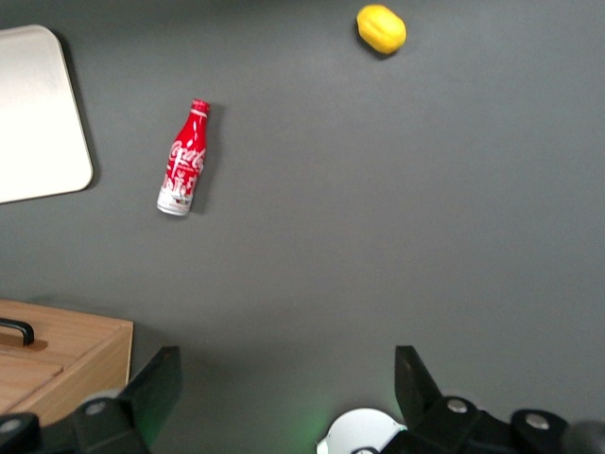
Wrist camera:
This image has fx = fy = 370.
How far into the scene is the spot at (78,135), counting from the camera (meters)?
about 0.626 meters

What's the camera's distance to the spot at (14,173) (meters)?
about 0.638 meters

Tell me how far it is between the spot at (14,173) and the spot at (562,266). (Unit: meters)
about 1.003 meters

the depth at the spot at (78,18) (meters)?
about 0.596 meters

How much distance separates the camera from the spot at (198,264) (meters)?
about 0.668 meters

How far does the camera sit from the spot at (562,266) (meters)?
about 0.665 meters

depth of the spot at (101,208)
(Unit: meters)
about 0.651 meters

